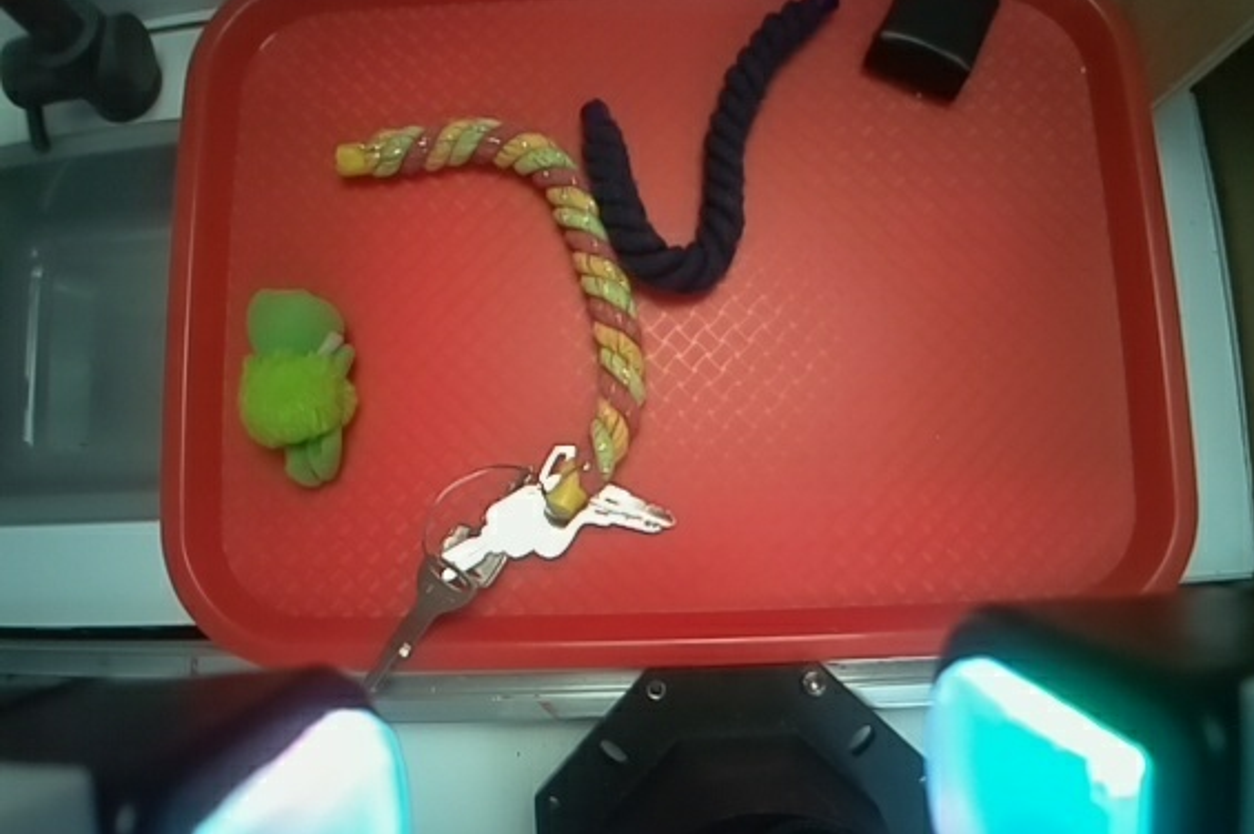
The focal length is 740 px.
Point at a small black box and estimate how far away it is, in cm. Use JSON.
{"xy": [928, 29], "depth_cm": 30.1}
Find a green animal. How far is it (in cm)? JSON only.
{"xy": [302, 384], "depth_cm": 28.7}
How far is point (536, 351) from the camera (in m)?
0.31
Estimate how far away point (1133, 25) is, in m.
0.31
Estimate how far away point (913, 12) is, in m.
0.30
